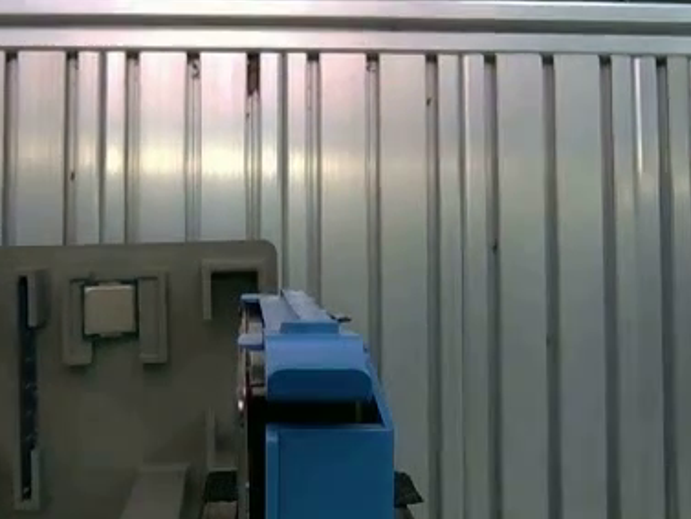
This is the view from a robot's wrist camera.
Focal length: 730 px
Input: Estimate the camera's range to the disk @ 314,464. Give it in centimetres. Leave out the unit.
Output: 11.7
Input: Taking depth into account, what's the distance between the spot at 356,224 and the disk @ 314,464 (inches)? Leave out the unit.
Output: 14.8
